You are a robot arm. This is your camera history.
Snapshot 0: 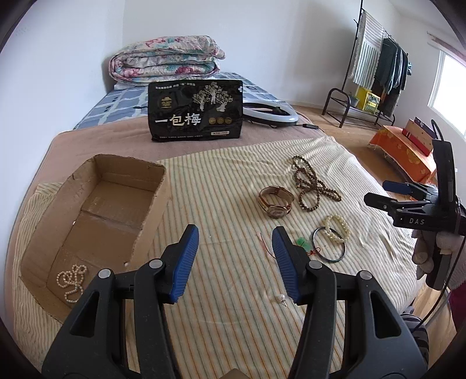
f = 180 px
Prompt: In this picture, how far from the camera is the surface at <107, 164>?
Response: 264 mm

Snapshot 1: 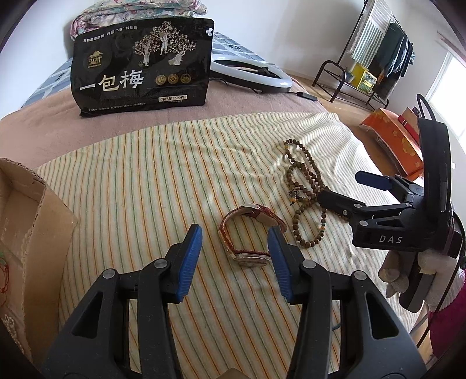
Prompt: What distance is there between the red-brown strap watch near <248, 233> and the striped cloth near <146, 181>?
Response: 119 mm

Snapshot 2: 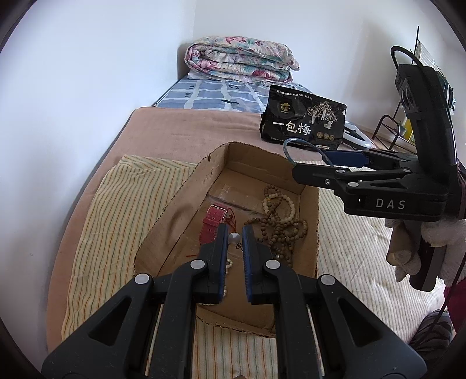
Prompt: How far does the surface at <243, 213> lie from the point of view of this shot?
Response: 274 mm

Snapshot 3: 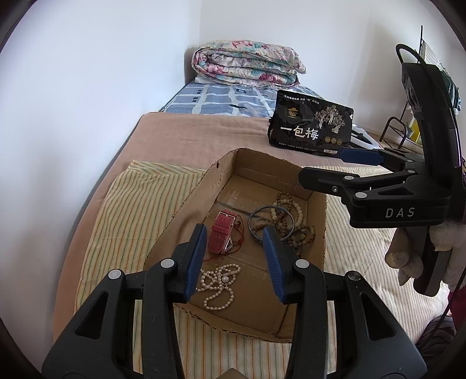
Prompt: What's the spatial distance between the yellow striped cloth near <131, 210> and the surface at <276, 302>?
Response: 256 mm

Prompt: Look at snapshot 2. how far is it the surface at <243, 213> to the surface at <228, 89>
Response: 788 mm

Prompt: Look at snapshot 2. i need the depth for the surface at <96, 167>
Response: 326 mm

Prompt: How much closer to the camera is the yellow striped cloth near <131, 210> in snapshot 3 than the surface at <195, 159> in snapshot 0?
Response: 114 mm

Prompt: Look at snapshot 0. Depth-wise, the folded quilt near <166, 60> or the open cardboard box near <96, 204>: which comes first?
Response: the open cardboard box

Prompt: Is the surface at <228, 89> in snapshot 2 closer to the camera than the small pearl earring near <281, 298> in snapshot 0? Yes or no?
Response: no

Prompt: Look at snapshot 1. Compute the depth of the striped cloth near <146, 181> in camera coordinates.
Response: 176 mm

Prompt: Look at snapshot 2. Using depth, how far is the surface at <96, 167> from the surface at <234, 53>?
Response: 1011 mm

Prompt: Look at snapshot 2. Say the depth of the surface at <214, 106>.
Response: 620 mm

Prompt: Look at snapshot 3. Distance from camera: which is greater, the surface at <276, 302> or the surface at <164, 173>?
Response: the surface at <164, 173>

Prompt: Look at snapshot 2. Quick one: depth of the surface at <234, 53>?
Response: 906 mm

